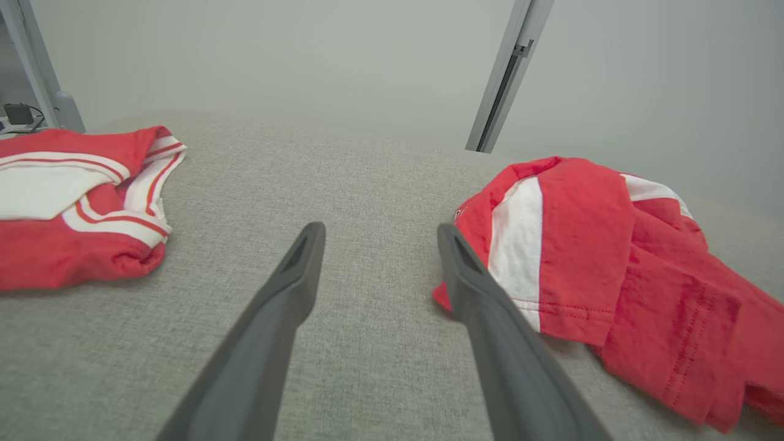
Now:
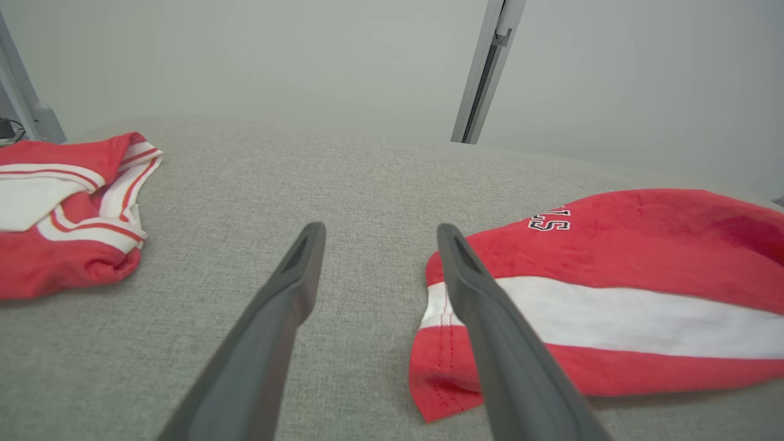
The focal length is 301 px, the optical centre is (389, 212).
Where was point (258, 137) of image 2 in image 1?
[280, 137]
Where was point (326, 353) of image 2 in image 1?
[351, 360]
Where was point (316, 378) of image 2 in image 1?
[341, 386]
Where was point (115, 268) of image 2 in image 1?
[141, 262]
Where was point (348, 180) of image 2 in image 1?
[370, 184]
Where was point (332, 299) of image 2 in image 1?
[356, 305]
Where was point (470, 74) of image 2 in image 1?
[488, 83]
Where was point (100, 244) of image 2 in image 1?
[127, 237]
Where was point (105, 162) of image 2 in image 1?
[130, 154]
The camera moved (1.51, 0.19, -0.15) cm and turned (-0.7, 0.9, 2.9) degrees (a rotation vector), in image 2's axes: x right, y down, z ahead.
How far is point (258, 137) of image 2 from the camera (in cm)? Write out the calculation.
In image 1: (280, 137)
Lens distortion: small
Without the rotation = (280, 137) rotated by (0.7, -0.9, -2.9) degrees = (270, 138)
Parallax in x = 270 - 258 = 12 px
Pixels from centre = 270 - 389 = -119 px
Depth = (focal length · move right - pixels from centre · move ahead) / parallax = (301 · 1.51 - (-119) · (-0.15)) / 12 = (454.51 - 17.85) / 12 = 436.66 / 12 = 36.4 cm
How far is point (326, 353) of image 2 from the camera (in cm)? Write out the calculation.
In image 1: (351, 360)
Lens distortion: small
Without the rotation = (351, 360) rotated by (0.7, -0.9, -2.9) degrees = (354, 358)
Parallax in x = 354 - 326 = 28 px
Pixels from centre = 354 - 389 = -35 px
Depth = (focal length · move right - pixels from centre · move ahead) / parallax = (301 · 1.51 - (-35) · (-0.15)) / 28 = (454.51 - 5.25) / 28 = 449.26 / 28 = 16.0 cm
